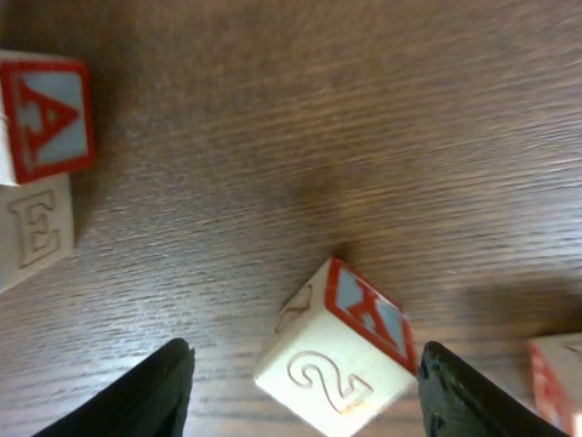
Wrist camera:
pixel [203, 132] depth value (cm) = 11.6
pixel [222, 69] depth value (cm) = 10.9
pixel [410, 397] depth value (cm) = 13.1
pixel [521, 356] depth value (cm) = 11.8
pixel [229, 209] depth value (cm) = 12.2
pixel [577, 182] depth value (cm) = 10.0
